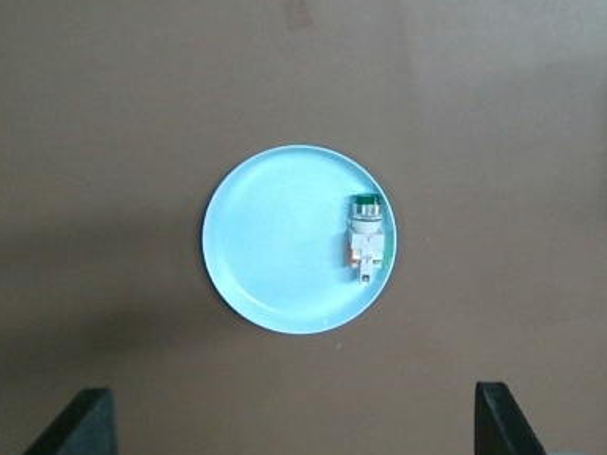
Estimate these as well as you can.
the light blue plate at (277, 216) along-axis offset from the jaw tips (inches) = 16.7
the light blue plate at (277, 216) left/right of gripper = left
